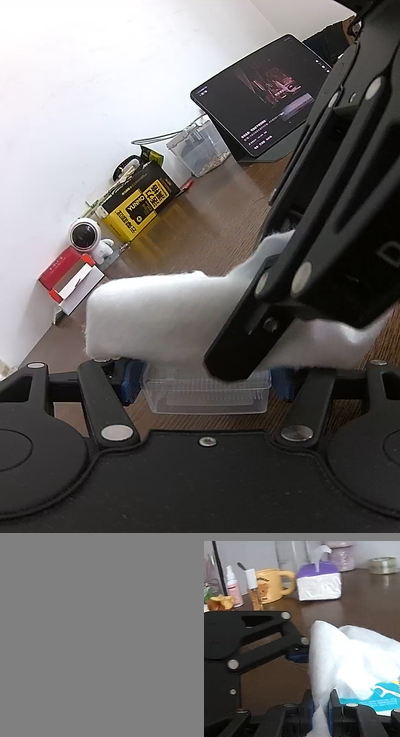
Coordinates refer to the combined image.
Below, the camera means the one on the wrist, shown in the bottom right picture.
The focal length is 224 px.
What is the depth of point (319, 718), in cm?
11.3
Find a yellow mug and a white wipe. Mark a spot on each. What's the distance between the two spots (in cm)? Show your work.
Yellow mug: at (271, 586), depth ≈ 55.4 cm
White wipe: at (353, 656), depth ≈ 14.5 cm
Gap in the image plane ≈ 21.2 cm
Depth gap = 55.4 - 14.5 = 40.9 cm
Straight-line distance = √(gap in the image plane² + depth gap²) = √(21.2² + 40.9²) = 46.1 cm
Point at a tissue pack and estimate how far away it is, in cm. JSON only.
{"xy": [319, 582], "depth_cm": 48.9}
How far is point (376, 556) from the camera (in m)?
0.77
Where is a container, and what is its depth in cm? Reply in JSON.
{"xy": [392, 698], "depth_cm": 16.9}
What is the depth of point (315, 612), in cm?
46.0
